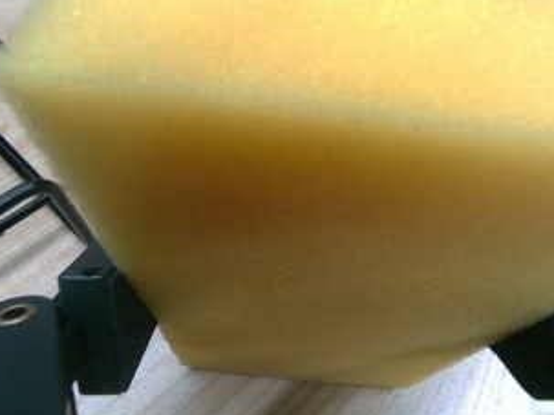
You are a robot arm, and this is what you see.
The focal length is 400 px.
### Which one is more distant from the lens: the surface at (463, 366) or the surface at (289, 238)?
The surface at (463, 366)

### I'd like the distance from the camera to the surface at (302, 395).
4.8 in

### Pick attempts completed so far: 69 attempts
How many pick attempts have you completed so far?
I have completed 69 pick attempts so far.

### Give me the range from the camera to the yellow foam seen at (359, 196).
1.5 in

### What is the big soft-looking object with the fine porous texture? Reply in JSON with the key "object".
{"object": "yellow foam block or sponge"}

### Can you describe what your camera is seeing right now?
A large yellow block with a porous, foam-like texture fills most of the view, with dark gripper parts at the left and right edges. Beneath it is a pale surface with a wood-like grain. Some thin black bars or cables are visible at the left.

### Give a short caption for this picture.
Close-up of a robot gripper at work

